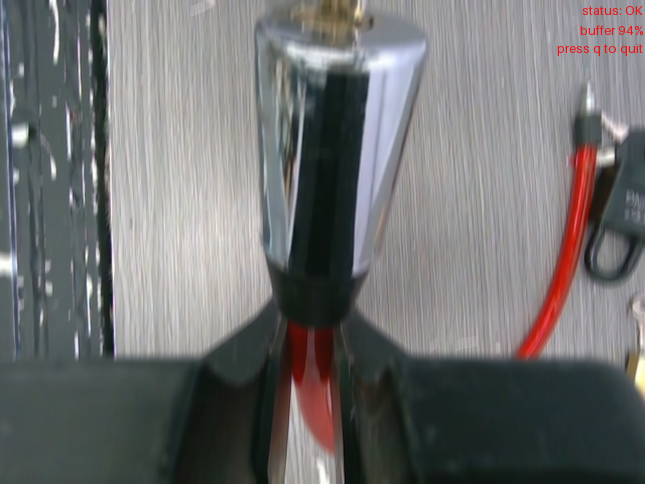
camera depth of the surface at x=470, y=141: 0.308 metres
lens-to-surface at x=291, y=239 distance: 0.072 metres
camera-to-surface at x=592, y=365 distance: 0.035 metres
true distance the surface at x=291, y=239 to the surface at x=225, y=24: 0.290 metres
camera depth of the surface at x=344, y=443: 0.064 metres
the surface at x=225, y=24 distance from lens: 0.299 metres
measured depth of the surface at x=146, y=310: 0.292 metres
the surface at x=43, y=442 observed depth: 0.030 metres
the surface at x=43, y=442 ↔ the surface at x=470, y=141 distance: 0.326 metres
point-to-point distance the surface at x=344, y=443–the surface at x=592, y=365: 0.041 metres
